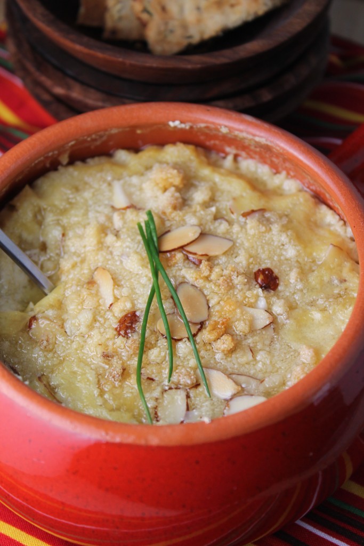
Distance from the surface at (154,469) to the chive sprig @ (156,290)?
67 millimeters
am i right that the surface at (154,469) is further from camera than the toasted almond slice @ (209,245)
no
what depth is the chive sprig @ (156,290) at
337 millimeters
the depth at the surface at (153,338)?
338 millimeters
what depth is the surface at (286,280) at
351 millimeters
the depth at the surface at (48,246)?
370 millimeters
Next, the distance between the toasted almond slice @ (209,245) and the surface at (286,280).
32 millimeters
